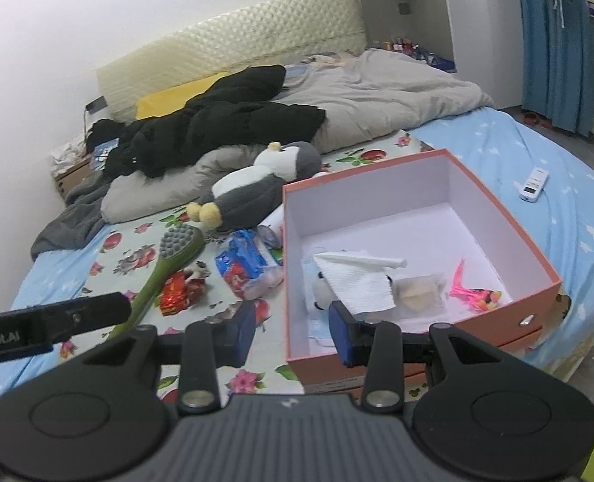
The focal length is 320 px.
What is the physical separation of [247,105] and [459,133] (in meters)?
0.597

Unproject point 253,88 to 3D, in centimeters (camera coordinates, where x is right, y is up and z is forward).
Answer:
(-14.6, 52.3, 98.6)

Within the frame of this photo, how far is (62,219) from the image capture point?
3.119ft

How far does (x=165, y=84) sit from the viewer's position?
1765 millimetres

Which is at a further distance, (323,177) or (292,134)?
(292,134)

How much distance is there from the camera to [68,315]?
12.7cm

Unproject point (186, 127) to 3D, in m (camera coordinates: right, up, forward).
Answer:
(-0.338, 0.350, 0.885)

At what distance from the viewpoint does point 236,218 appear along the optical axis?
0.602 metres

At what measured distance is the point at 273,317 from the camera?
19.11 inches

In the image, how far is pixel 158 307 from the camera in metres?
0.565

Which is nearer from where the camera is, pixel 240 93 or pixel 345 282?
pixel 345 282

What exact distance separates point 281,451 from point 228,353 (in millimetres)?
52

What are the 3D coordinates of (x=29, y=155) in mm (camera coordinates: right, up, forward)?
(-1652, 519, 1369)

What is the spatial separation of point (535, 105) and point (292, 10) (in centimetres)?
191.7

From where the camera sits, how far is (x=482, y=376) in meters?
0.063

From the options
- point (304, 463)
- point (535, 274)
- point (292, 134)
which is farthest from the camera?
point (292, 134)

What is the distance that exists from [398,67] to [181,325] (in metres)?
1.216

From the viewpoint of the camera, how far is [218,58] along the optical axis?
68.93 inches

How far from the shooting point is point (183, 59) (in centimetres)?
170.5

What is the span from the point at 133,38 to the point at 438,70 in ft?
6.190

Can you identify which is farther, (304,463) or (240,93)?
(240,93)

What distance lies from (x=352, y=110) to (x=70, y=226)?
100.6 centimetres

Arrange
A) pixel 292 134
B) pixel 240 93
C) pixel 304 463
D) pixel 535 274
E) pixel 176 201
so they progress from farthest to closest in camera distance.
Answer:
1. pixel 240 93
2. pixel 176 201
3. pixel 292 134
4. pixel 535 274
5. pixel 304 463
